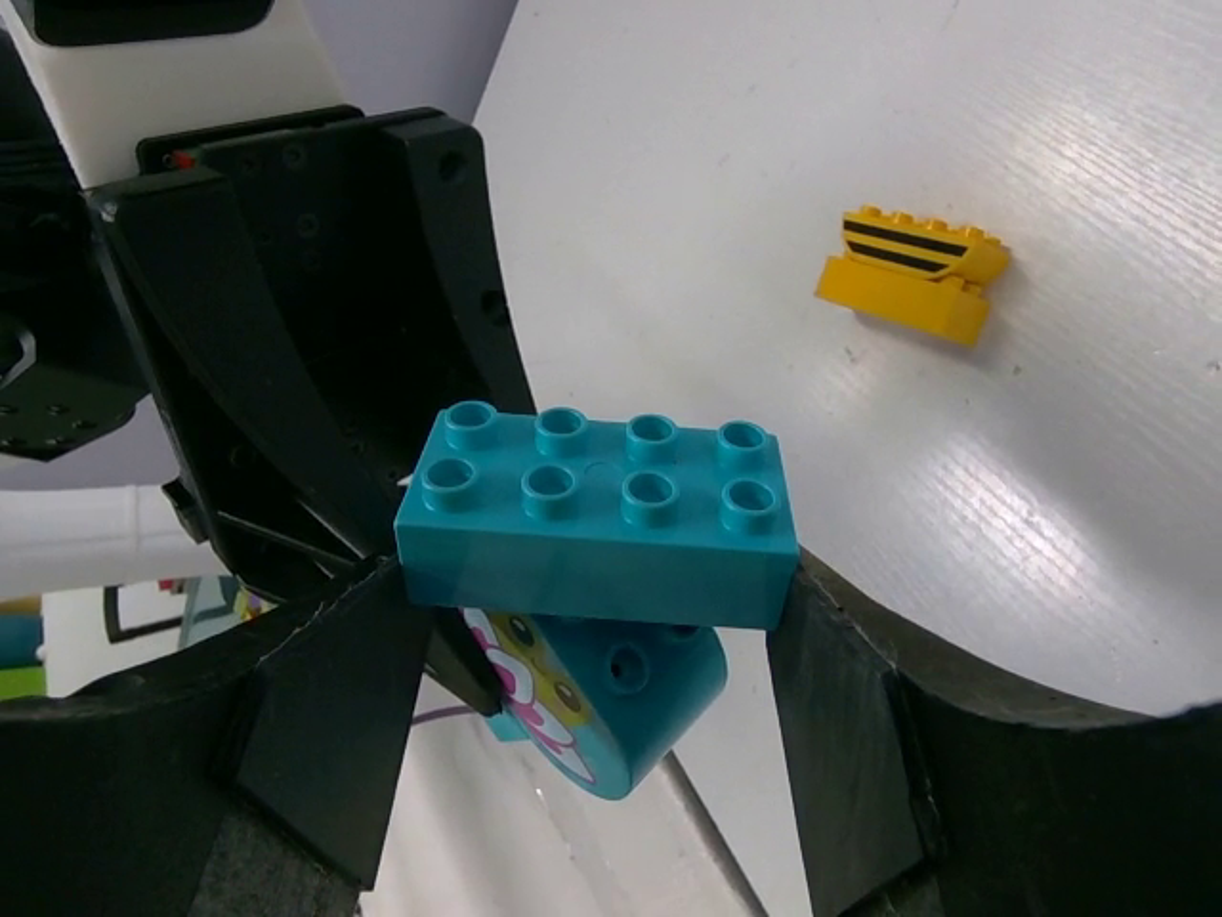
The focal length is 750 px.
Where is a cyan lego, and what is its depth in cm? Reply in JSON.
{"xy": [566, 514], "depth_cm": 12.1}
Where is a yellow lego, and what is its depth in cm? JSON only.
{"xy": [909, 272], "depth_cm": 30.1}
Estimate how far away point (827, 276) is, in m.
0.329
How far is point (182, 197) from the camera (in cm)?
12.9
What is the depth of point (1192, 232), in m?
0.255
